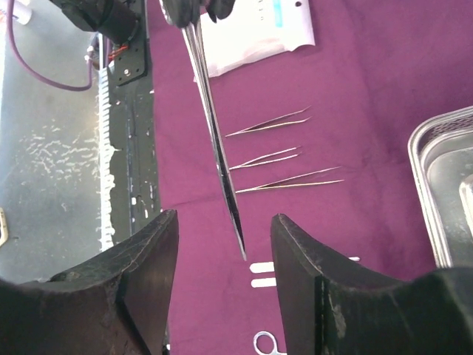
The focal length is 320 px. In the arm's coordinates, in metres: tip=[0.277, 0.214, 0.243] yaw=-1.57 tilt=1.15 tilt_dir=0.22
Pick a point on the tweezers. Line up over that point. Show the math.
Tweezers: pixel (273, 185)
Going straight down, the gripper lands at: (319, 239)
Offset right in the image ≈ -0.051 m
Offset up in the image ≈ 0.065 m
Image right, in the arm's axes = (cos(yaw), sin(yaw)) = (cos(-1.57), sin(-1.57)) = (0.001, -1.000)
Image up, in the arm's axes = (-sin(yaw), cos(yaw)) = (1.000, 0.001)
Move = offset right × image right + offset up × image up = -0.051 × (0.001, -1.000) + 0.065 × (1.000, 0.001) = (0.065, 0.051) m
New position = tip + move = (0.277, 0.214) + (0.065, 0.051) = (0.342, 0.265) m
Distance to move = √(0.065² + 0.051²) = 0.083 m
Lined up before the move (within 0.02 m)? 0.083 ≥ 0.02, so no
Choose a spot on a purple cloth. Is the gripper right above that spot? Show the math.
Purple cloth: pixel (410, 59)
Going straight down, the gripper lands at: (319, 239)
Offset right in the image ≈ 0.109 m
Offset up in the image ≈ 0.185 m
Image right, in the arm's axes = (cos(yaw), sin(yaw)) = (cos(-1.57), sin(-1.57)) = (0.001, -1.000)
Image up, in the arm's axes = (-sin(yaw), cos(yaw)) = (1.000, 0.001)
Move = offset right × image right + offset up × image up = 0.109 × (0.001, -1.000) + 0.185 × (1.000, 0.001) = (0.185, -0.109) m
New position = tip + move = (0.277, 0.214) + (0.185, -0.109) = (0.462, 0.105) m
Distance to move = √(0.185² + (-0.109)²) = 0.215 m
Lined up (within 0.02 m)? 0.215 ≥ 0.02, so no
